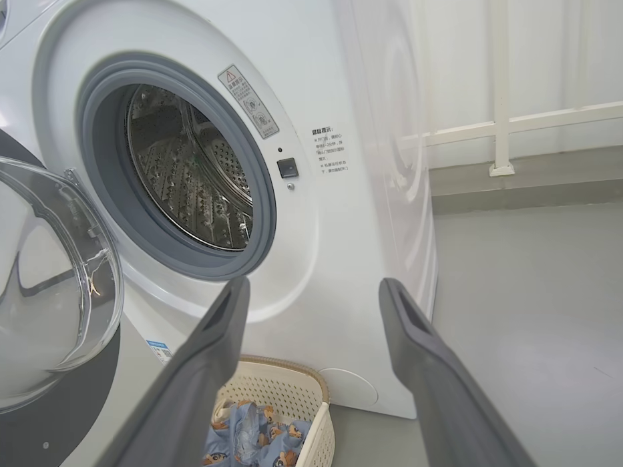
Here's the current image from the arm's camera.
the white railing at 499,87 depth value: 104 centimetres
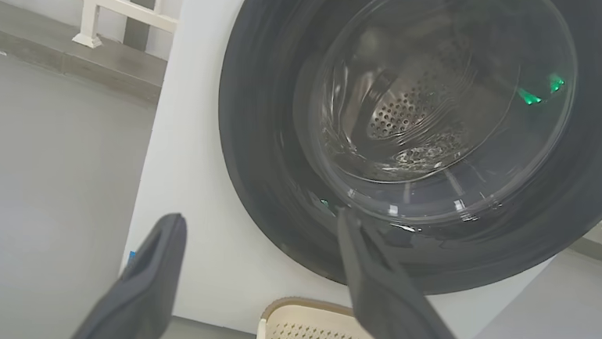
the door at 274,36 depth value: 38 centimetres
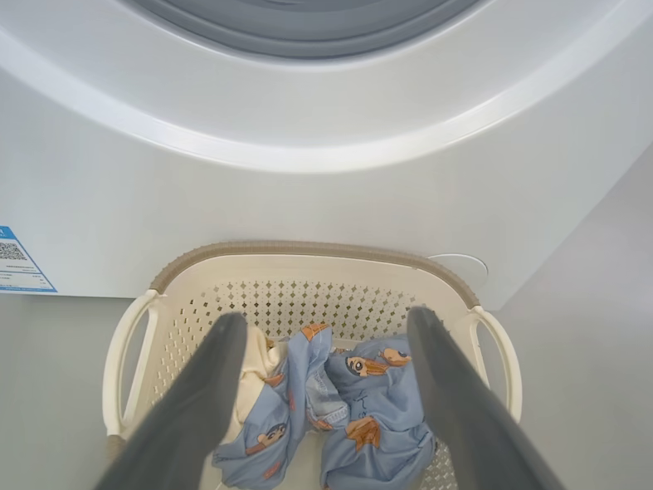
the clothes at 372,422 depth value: 35 centimetres
